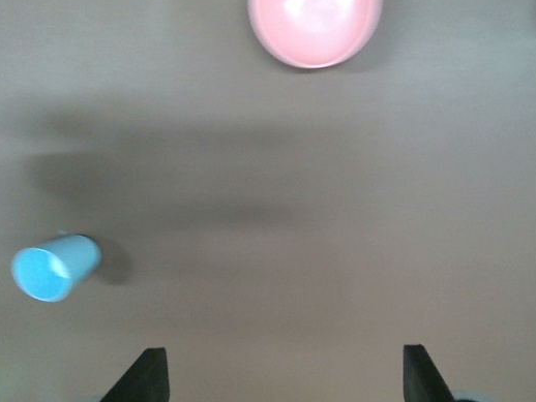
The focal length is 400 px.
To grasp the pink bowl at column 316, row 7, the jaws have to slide right.
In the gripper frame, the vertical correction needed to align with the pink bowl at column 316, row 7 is 10 in up.
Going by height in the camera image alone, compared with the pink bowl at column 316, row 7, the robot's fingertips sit lower.
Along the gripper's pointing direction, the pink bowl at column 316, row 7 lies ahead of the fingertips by 13 in.
